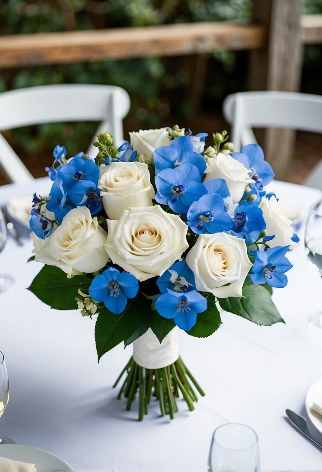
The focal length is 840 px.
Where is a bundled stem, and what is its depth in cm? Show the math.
Pixel: (158, 386)
Opposite edges: (114, 384), (202, 390)
Span in the image = √((202 - 114)² + (390 - 384)²) = 88 px
True span ≈ 11.0 cm
Depth = focal length · true span / span in the image = 840 · 11.0 / 88 = 105.0 cm
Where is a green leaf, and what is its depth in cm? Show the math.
Pixel: (253, 306)
Opposite edges: (218, 298), (283, 319)
Span in the image = √((283 - 218)² + (319 - 298)²) = 68 px
True span ≈ 7.7 cm
Depth = focal length · true span / span in the image = 840 · 7.7 / 68 = 95.1 cm
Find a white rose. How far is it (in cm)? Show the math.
Pixel: (146, 240)
Opposite edges: (106, 247), (185, 235)
Span in the image = √((185 - 106)² + (247 - 235)²) = 80 px
True span ≈ 8.3 cm
Depth = focal length · true span / span in the image = 840 · 8.3 / 80 = 87.2 cm
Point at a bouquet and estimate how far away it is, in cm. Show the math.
Pixel: (161, 248)
Opposite edges: (118, 397), (199, 135)
Span in the image = √((199 - 118)² + (397 - 135)²) = 274 px
True span ≈ 30.0 cm
Depth = focal length · true span / span in the image = 840 · 30.0 / 274 = 92.0 cm
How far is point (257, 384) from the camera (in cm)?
107.9
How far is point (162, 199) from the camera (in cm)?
90.2
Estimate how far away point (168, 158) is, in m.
0.923
